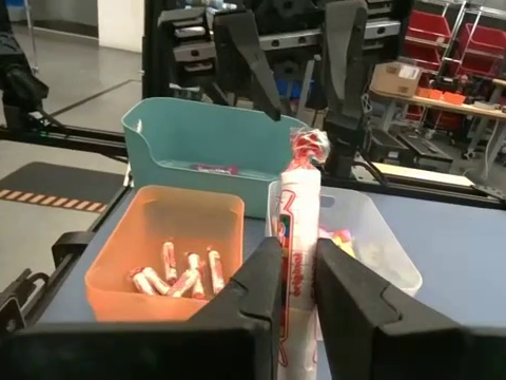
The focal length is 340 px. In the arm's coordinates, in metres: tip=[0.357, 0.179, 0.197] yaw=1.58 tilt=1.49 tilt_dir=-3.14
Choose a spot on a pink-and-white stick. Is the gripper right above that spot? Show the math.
Pink-and-white stick: at (297, 221)
Spot straight below the gripper: (300, 249)
Error right in the picture ≈ -0.003 m
Error up in the picture ≈ -0.003 m
Picture right, in the arm's axes = (cos(yaw), sin(yaw)) = (cos(1.58), sin(1.58)) = (-0.009, 1.000)
Picture up, in the arm's axes = (-sin(yaw), cos(yaw)) = (-1.000, -0.009)
Move = error right * picture right + error up * picture up = -0.003 * (-0.009, 1.000) + (-0.003) * (-1.000, -0.009) = (0.003, -0.003) m
Goal = tip + move = (0.357, 0.179) + (0.003, -0.003) = (0.360, 0.176) m
Length of the move = sqrt(0.003^2 + (-0.003)^2) = 0.004 m
Lined up (within 0.02 m)? 0.004 < 0.02, so yes
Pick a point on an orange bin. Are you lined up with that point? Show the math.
Orange bin: at (166, 248)
Spot straight below the gripper: (300, 249)
Error right in the picture ≈ -0.114 m
Error up in the picture ≈ 0.246 m
Picture right, in the arm's axes = (cos(yaw), sin(yaw)) = (cos(1.58), sin(1.58)) = (-0.009, 1.000)
Picture up, in the arm's axes = (-sin(yaw), cos(yaw)) = (-1.000, -0.009)
Move = error right * picture right + error up * picture up = -0.114 * (-0.009, 1.000) + 0.246 * (-1.000, -0.009) = (-0.245, -0.116) m
Goal = tip + move = (0.357, 0.179) + (-0.245, -0.116) = (0.112, 0.063) m
Length of the move = sqrt((-0.245)^2 + (-0.116)^2) = 0.271 m
Lined up (within 0.02 m)? 0.271 >= 0.02, so no
